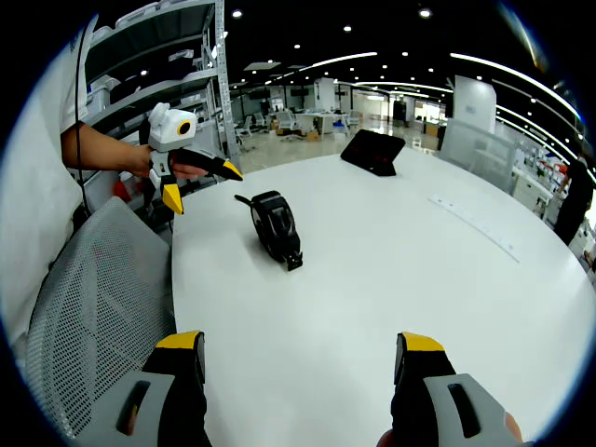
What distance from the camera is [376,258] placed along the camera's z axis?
0.271m

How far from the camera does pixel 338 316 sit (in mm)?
207

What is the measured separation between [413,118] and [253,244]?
6.012 m

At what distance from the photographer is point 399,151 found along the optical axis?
48.6 centimetres

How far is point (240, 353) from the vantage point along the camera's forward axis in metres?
0.175

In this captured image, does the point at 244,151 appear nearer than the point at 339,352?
No

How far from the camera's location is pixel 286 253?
26.8 centimetres

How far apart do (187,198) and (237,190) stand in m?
0.161

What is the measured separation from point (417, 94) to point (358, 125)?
92.12 inches

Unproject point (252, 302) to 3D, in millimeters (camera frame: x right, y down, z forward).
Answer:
(-59, 80, 228)

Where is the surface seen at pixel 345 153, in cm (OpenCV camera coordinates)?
(16.1, -30.0, 64.8)

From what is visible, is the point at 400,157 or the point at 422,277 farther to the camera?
the point at 400,157

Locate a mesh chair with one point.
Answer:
(88, 317)

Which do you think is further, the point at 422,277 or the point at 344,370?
the point at 422,277

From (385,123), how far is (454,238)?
5428 mm

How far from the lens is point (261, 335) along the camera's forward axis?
0.193 meters

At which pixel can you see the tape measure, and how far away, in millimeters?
[277, 225], 255 millimeters

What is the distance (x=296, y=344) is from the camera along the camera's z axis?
0.184m

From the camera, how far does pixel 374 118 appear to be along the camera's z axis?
4.491 metres
